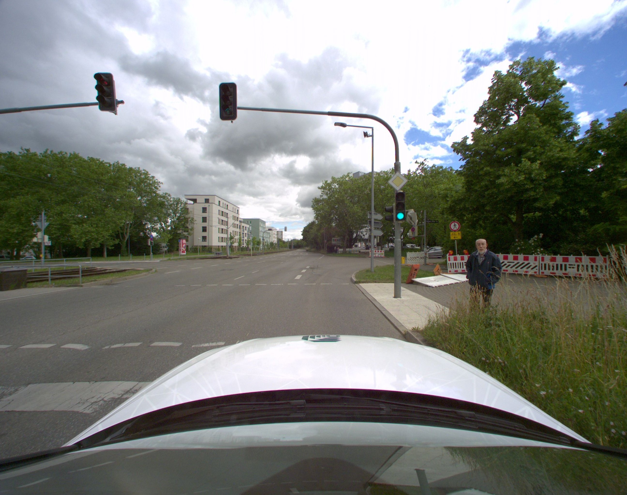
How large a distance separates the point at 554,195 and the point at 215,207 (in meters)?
76.2

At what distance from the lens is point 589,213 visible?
11498 millimetres

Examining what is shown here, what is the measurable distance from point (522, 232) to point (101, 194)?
19.9 meters

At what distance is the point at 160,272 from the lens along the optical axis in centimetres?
1593

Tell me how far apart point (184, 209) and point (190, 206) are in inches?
376

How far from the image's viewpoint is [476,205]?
15.9 meters

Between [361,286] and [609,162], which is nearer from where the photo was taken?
[361,286]

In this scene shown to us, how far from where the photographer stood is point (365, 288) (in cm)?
852

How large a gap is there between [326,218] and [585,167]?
32485 millimetres

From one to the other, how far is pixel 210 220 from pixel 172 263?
46537mm

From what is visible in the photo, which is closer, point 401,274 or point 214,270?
point 401,274

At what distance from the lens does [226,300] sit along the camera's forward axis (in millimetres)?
7060

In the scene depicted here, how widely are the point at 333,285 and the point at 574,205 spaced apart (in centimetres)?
1232

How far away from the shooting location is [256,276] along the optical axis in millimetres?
12881

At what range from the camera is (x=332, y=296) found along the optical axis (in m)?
7.44

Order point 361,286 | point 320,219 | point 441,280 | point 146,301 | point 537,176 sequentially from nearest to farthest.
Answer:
point 146,301, point 361,286, point 441,280, point 537,176, point 320,219

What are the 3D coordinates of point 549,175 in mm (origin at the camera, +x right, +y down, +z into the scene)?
(11481, -3457, 11626)

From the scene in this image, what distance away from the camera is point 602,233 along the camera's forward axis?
34.8 feet

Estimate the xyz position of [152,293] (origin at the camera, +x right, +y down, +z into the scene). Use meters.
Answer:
(-5.77, 1.64, 8.17)

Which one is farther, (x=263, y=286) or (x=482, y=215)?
(x=482, y=215)

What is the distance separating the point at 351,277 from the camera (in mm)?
11643

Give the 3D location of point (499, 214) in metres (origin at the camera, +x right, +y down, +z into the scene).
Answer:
(11.75, -2.00, 15.21)

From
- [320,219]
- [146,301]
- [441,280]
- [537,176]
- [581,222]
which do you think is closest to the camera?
[146,301]
